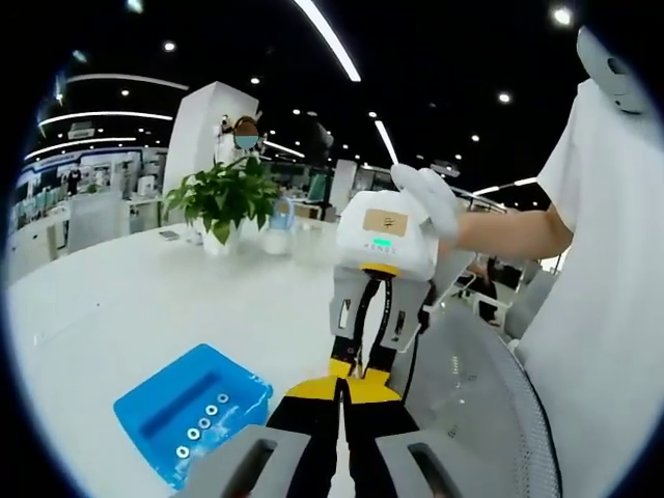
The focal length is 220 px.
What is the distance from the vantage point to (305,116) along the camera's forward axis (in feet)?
11.095

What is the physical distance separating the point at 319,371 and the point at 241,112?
352.6 cm

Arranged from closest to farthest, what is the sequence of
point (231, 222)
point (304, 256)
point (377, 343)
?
point (377, 343) → point (231, 222) → point (304, 256)

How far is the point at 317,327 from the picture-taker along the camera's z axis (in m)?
0.426

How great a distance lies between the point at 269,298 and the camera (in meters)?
0.486

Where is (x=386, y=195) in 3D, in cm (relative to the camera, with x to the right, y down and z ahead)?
(2.5, -4.6, 12.8)

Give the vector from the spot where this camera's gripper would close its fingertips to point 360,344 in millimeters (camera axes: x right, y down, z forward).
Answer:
(10, 7, 71)

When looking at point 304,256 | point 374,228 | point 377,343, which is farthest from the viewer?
point 304,256

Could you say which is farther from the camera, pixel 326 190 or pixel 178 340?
pixel 326 190

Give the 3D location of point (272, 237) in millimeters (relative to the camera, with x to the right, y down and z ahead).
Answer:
(-254, -118, 731)

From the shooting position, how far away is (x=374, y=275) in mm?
145

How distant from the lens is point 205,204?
52.2 centimetres

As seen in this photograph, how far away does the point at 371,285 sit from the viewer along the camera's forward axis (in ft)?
0.619

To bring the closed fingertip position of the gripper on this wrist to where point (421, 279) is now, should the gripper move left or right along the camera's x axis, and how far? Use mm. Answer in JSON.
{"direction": "right", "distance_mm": 51}

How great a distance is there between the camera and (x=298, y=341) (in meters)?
0.371

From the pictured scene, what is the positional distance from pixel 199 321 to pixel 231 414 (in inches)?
8.36

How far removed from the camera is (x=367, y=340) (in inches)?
16.30

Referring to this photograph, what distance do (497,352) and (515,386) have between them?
2.23 inches

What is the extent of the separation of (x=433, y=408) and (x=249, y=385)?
238mm

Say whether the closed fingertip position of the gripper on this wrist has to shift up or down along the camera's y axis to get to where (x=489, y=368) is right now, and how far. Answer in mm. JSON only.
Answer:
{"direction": "down", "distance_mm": 56}

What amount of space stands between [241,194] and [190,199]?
16.9 centimetres

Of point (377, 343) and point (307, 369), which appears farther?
point (307, 369)

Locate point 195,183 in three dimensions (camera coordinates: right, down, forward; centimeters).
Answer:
(-45.1, -26.4, 51.0)

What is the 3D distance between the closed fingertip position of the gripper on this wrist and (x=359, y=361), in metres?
0.074

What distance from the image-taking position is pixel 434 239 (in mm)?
135

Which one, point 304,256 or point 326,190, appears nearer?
point 304,256

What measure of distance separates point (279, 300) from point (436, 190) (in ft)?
1.448
